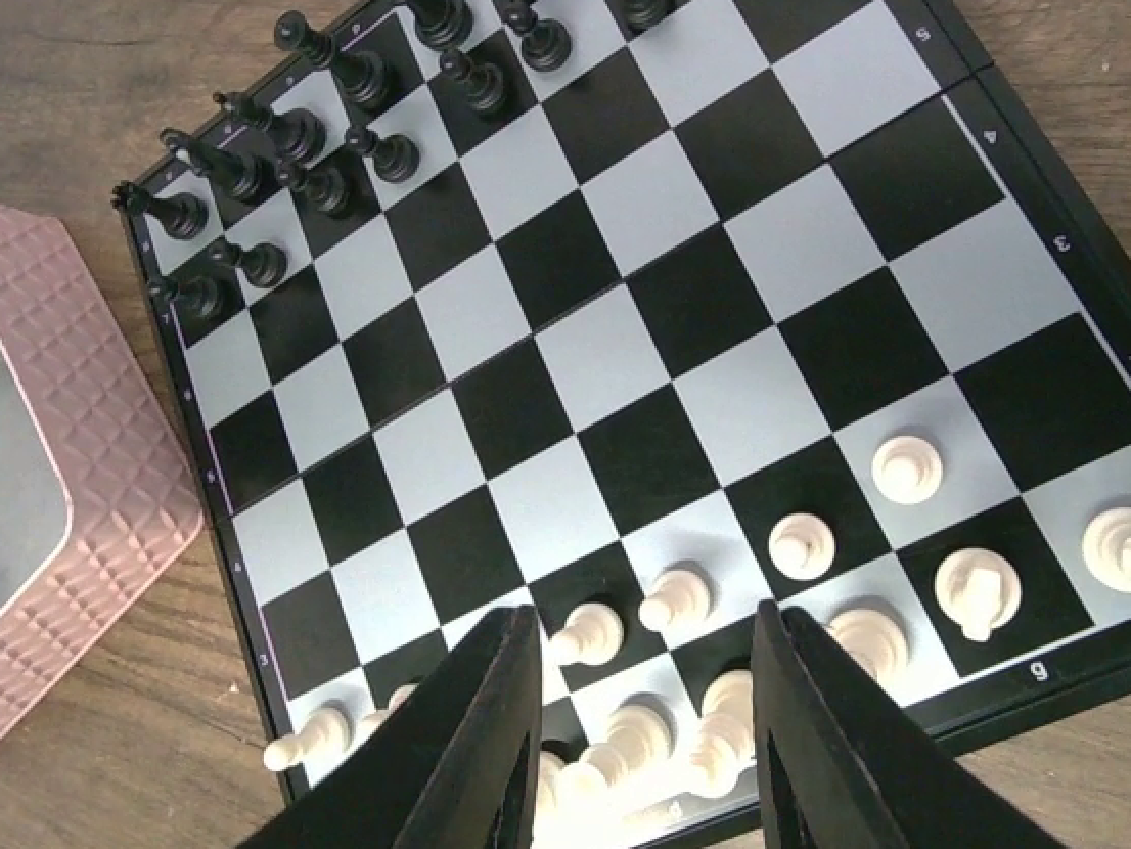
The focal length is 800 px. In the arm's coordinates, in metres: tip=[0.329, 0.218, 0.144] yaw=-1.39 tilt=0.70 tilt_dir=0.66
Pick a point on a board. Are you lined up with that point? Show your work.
Board: at (761, 242)
Spot straight below the gripper: (801, 579)
Offset right in the picture ~ -0.009 m
Offset up in the picture ~ 0.086 m
Picture right, in the arm's axes = (cos(yaw), sin(yaw)) = (cos(-1.39), sin(-1.39)) = (0.180, -0.984)
Picture up, in the arm's axes = (-sin(yaw), cos(yaw)) = (0.984, 0.180)
Move = offset right * picture right + offset up * picture up = -0.009 * (0.180, -0.984) + 0.086 * (0.984, 0.180) = (0.083, 0.024) m
Target = tip + move = (0.329, 0.218) + (0.083, 0.024) = (0.412, 0.242) m
Length of the move = sqrt(0.083**2 + 0.024**2) = 0.086 m
Lined up (within 0.02 m)? 0.086 >= 0.02, so no
